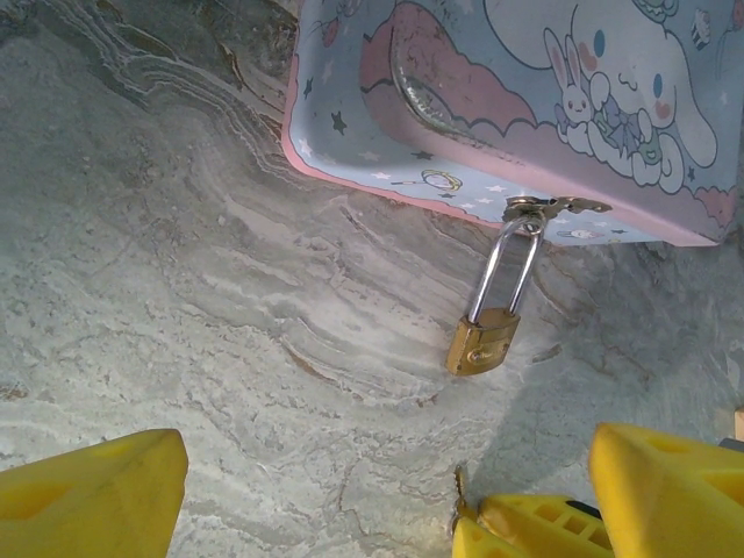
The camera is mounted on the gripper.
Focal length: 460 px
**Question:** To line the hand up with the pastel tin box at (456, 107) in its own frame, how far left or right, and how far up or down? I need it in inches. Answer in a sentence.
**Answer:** Aligning the claw with the pastel tin box at (456, 107) in the gripper's frame takes 0.7 in to the right and 2.4 in up.

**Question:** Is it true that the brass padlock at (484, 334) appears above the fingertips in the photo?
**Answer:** Yes.

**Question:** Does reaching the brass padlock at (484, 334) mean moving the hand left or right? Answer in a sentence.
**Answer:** For alignment with the brass padlock at (484, 334), the direction of travel is right.

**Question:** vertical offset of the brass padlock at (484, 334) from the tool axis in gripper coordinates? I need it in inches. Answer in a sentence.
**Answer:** For the arm to point straight at the brass padlock at (484, 334), its up/down shift in the gripper's frame is 1.2 in down.

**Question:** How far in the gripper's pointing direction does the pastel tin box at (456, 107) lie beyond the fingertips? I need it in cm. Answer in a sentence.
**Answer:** In the pointing direction, the distance still to close between the jaws and the pastel tin box at (456, 107) is 4.5 cm.

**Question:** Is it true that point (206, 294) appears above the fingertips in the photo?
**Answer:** Yes.

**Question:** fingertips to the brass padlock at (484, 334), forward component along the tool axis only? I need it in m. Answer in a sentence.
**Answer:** The forward offset of the brass padlock at (484, 334) from the gripper's fingertips along the tool axis is 0.091 m.

